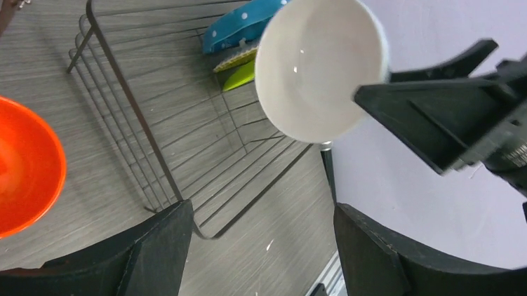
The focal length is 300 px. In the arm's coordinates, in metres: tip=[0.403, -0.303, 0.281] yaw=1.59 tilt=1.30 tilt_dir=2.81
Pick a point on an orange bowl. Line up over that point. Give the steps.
Orange bowl: at (18, 164)
Where the gripper would land: (63, 228)
Error right in the image ≈ -0.053 m
Error up in the image ≈ 0.050 m
Image right, in the arm's axes = (cos(yaw), sin(yaw)) = (cos(1.59), sin(1.59)) = (-0.019, 1.000)
Image up, in the arm's axes = (-sin(yaw), cos(yaw)) = (-1.000, -0.019)
Move = error right × image right + error up × image up = -0.053 × (-0.019, 1.000) + 0.050 × (-1.000, -0.019) = (-0.049, -0.054) m
Goal = tip + move = (0.403, -0.303) + (-0.049, -0.054) = (0.354, -0.357) m
Distance to move = √((-0.049)² + (-0.054)²) = 0.073 m
Lined up before moving (within 0.02 m)? 0.073 ≥ 0.02, so no
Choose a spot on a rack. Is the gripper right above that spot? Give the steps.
Rack: at (204, 150)
Where the gripper would land: (63, 228)
Error right in the image ≈ 0.171 m
Error up in the image ≈ 0.127 m
Image right, in the arm's axes = (cos(yaw), sin(yaw)) = (cos(1.59), sin(1.59)) = (-0.019, 1.000)
Image up, in the arm's axes = (-sin(yaw), cos(yaw)) = (-1.000, -0.019)
Move = error right × image right + error up × image up = 0.171 × (-0.019, 1.000) + 0.127 × (-1.000, -0.019) = (-0.130, 0.169) m
Goal = tip + move = (0.403, -0.303) + (-0.130, 0.169) = (0.273, -0.134) m
Distance to move = √((-0.130)² + 0.169²) = 0.213 m
Lined up (within 0.02 m)? 0.213 ≥ 0.02, so no
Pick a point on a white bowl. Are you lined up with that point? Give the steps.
White bowl: at (323, 49)
Where the gripper would land: (63, 228)
Error right in the image ≈ 0.084 m
Error up in the image ≈ 0.139 m
Image right, in the arm's axes = (cos(yaw), sin(yaw)) = (cos(1.59), sin(1.59)) = (-0.019, 1.000)
Image up, in the arm's axes = (-sin(yaw), cos(yaw)) = (-1.000, -0.019)
Move = error right × image right + error up × image up = 0.084 × (-0.019, 1.000) + 0.139 × (-1.000, -0.019) = (-0.141, 0.081) m
Goal = tip + move = (0.403, -0.303) + (-0.141, 0.081) = (0.262, -0.222) m
Distance to move = √((-0.141)² + 0.081²) = 0.163 m
Lined up (within 0.02 m)? 0.163 ≥ 0.02, so no
